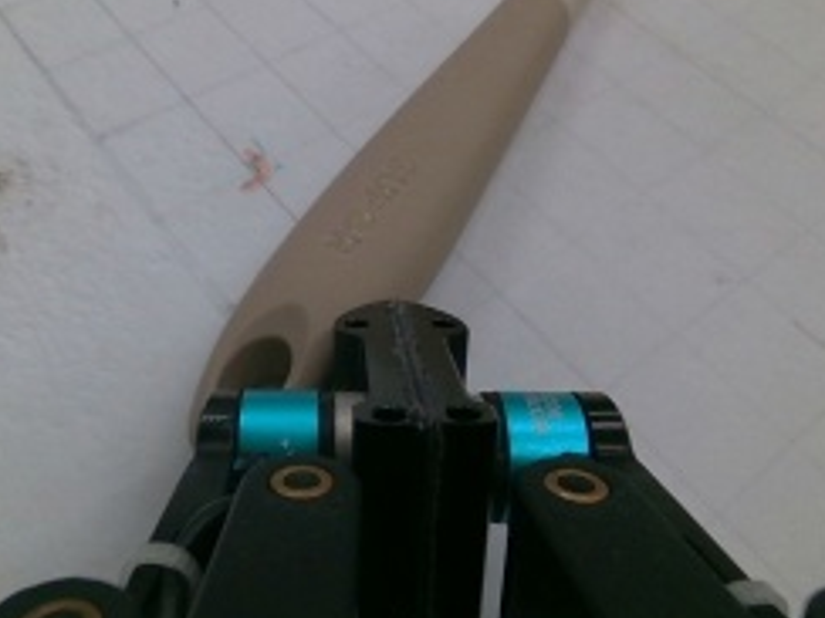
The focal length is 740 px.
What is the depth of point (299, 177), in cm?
14.1
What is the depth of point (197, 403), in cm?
10.8
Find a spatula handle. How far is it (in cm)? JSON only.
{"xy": [400, 200], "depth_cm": 11.3}
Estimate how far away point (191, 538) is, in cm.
7.0
